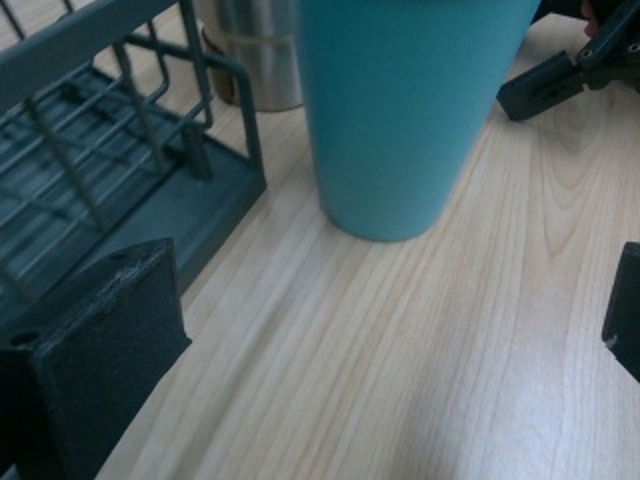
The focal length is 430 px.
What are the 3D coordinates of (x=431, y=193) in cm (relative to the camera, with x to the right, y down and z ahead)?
(4.3, -1.8, 16.3)

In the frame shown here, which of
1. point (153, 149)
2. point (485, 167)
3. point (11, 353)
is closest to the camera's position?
point (11, 353)

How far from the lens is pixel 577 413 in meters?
0.142

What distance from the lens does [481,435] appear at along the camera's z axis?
0.139 metres

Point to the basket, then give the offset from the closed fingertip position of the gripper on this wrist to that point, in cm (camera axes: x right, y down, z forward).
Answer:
(57,201), offset (-11.3, -2.1, 5.0)

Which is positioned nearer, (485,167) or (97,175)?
(97,175)

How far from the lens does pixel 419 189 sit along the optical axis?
0.520 ft

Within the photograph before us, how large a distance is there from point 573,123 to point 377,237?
0.148 m

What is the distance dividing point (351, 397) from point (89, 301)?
10.4 centimetres

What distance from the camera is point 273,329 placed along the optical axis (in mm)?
163

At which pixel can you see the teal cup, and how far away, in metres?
[399,111], 0.127 metres

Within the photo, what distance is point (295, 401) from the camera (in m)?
0.147

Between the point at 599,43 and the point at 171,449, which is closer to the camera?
the point at 171,449

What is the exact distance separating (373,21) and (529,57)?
227 mm

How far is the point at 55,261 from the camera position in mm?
152

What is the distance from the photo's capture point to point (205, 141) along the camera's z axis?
195 millimetres

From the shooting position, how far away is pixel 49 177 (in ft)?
0.553

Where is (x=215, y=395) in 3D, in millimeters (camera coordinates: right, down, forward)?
(-35, 52, 149)

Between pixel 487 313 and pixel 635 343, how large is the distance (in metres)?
0.091
